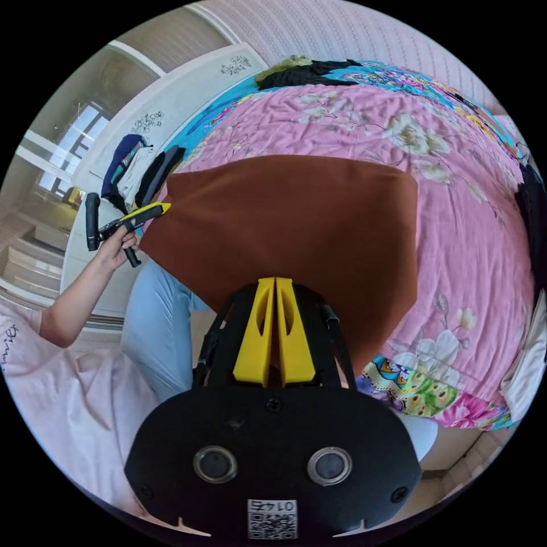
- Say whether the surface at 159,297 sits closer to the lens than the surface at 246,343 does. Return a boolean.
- False
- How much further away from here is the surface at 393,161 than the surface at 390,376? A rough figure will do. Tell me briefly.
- 36 millimeters behind.
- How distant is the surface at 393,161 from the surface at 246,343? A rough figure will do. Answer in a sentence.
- I get 405 millimeters.
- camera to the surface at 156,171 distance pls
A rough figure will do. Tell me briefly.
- 561 millimeters, roughly.
